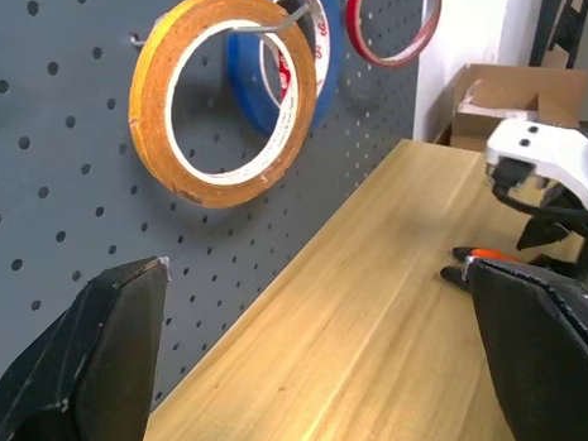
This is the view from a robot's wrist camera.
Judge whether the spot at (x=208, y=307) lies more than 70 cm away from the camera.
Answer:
No.
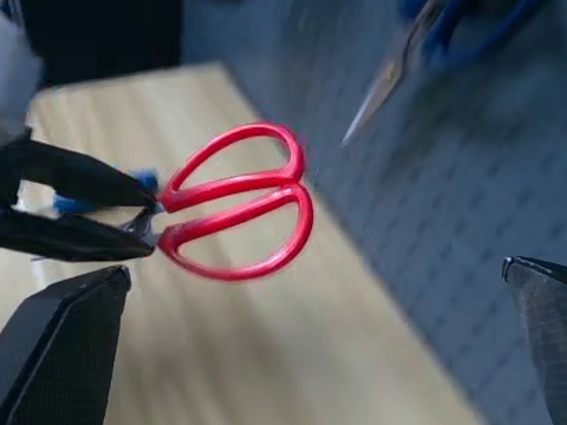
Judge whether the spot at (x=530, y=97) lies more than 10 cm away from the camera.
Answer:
Yes.
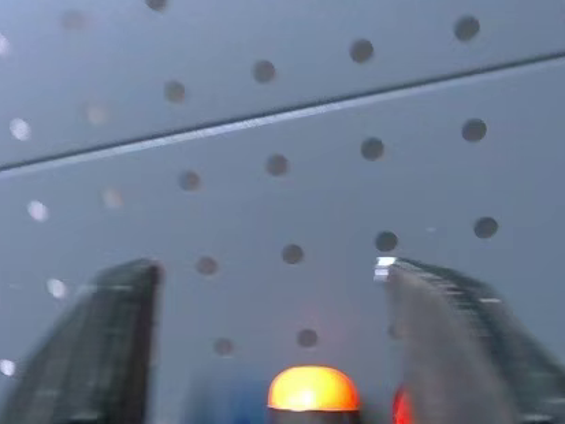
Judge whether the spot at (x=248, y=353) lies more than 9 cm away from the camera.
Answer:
Yes.
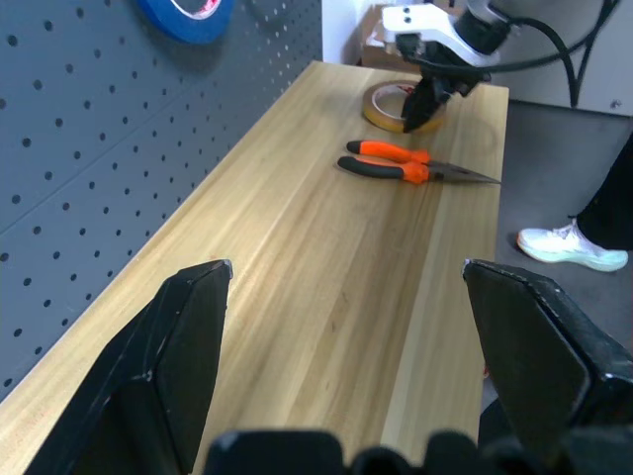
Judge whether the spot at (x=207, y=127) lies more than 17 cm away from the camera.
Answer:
Yes.
